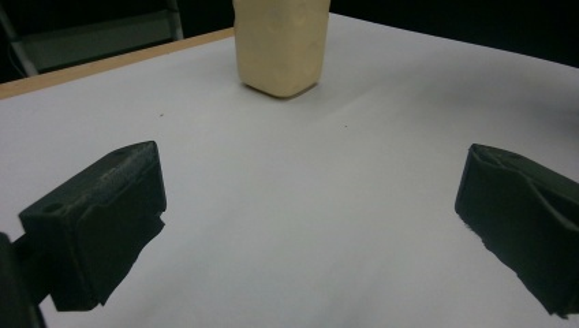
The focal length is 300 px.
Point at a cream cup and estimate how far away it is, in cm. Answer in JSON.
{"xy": [281, 44], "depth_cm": 29.1}
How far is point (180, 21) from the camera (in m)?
1.59
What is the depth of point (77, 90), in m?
0.33
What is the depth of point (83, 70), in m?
0.42
